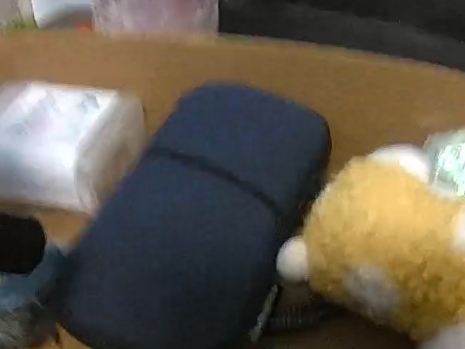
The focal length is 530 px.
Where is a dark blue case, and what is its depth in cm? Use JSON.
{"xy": [170, 275], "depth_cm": 16.6}
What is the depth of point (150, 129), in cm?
26.8
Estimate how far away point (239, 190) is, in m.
0.192
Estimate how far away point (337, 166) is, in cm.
26.4
